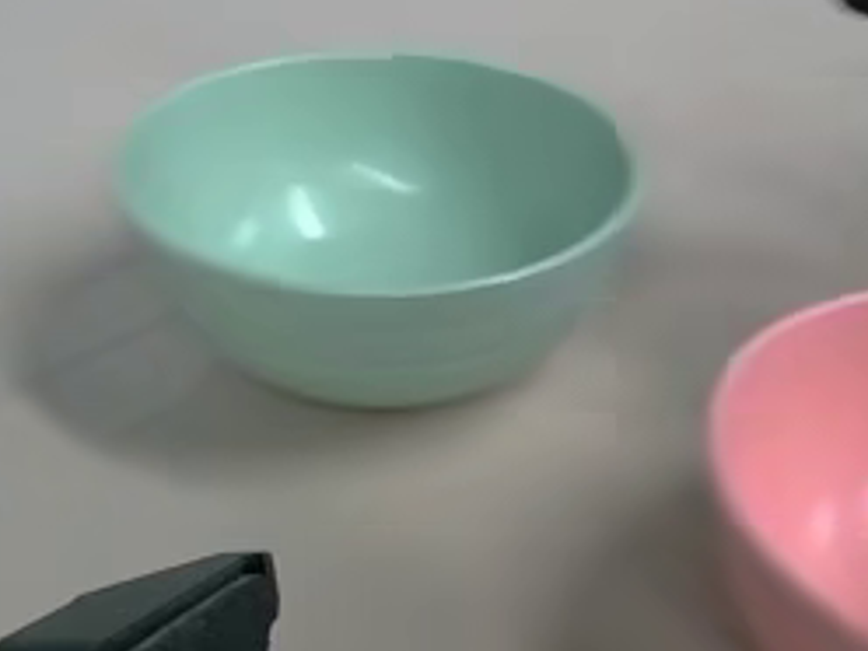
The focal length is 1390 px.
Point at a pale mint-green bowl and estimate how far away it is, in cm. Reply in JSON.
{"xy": [386, 232], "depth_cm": 39.4}
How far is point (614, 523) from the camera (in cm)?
32.3
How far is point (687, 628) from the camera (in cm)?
29.9
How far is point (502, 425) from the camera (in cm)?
34.8
